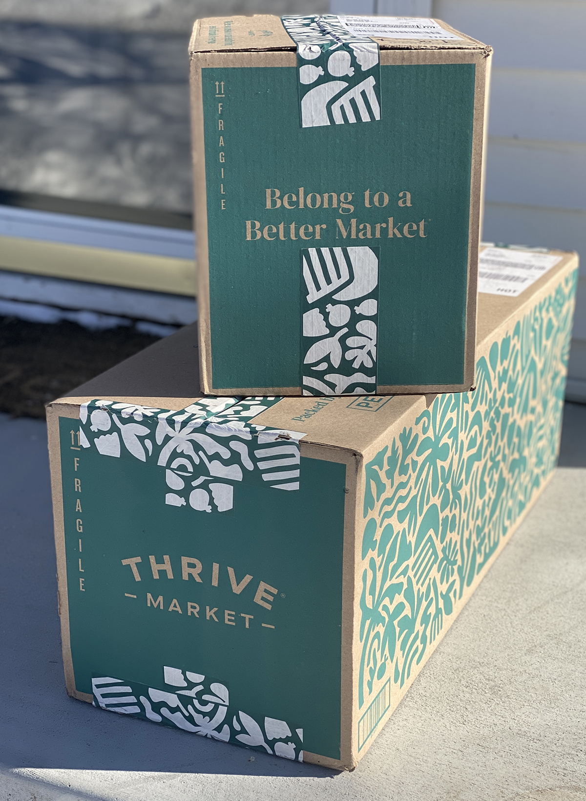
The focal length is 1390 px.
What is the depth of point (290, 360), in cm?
134.7
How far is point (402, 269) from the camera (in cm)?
131.8
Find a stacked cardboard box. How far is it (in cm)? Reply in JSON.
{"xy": [296, 529], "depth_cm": 127.8}
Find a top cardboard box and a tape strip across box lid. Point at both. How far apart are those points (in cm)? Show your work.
Top cardboard box: pixel (337, 204), depth ≈ 129.2 cm
Tape strip across box lid: pixel (198, 447), depth ≈ 128.7 cm
Offset across the image ≈ 26.0 cm
Depth offset = 129.2 − 128.7 = 0.5 cm
Total distance = √(offset across the image² + depth offset²) = √(26.0² + 0.5²) = 26.0 cm
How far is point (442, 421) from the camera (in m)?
1.414
